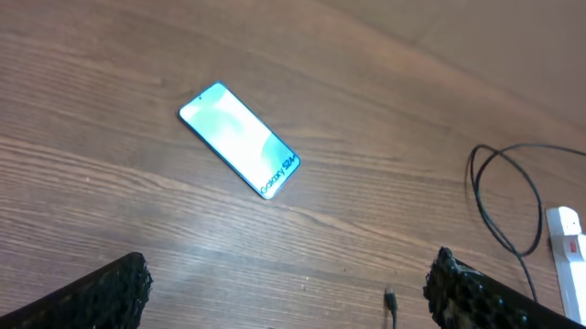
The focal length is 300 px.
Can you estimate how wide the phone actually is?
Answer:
About 74 millimetres
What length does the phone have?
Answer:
About 157 millimetres
